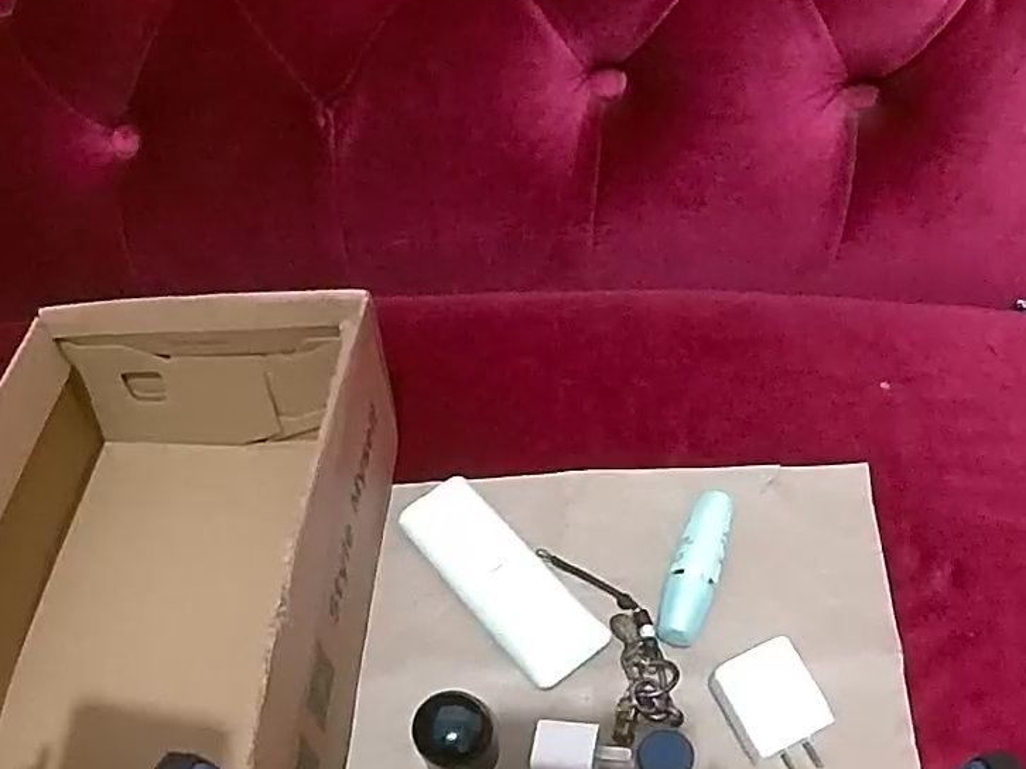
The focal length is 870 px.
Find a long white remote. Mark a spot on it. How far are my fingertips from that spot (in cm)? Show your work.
Where the fingertips would meet: pixel (604, 745), depth ≈ 12.9 cm
Long white remote: pixel (502, 581), depth ≈ 44.6 cm
Forward = object depth - fingertip depth = 44.6 - 12.9 = 31.7 cm
Right of the fingertips ≈ -5.0 cm
Down from the fingertips ≈ 0.3 cm
Total distance = √(forward² + right² + down²) = √(31.7² + (-5.0)² + 0.3²) = 32.1 cm
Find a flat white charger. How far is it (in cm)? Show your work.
Location: (768, 699)
Edges: (744, 652), (801, 753)
Span in the image = √((801 - 744)² + (753 - 652)²) = 116 px
Real span ≈ 5.7 cm
Distance = focal length × real span / span in the image = 870 × 5.7 / 116 = 42.8 cm
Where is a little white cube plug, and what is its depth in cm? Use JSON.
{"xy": [563, 755], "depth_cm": 38.3}
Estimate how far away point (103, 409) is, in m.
0.50
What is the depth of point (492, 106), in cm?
53.7
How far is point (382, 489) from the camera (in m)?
0.48
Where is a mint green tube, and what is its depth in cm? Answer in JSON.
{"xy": [697, 567], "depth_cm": 44.7}
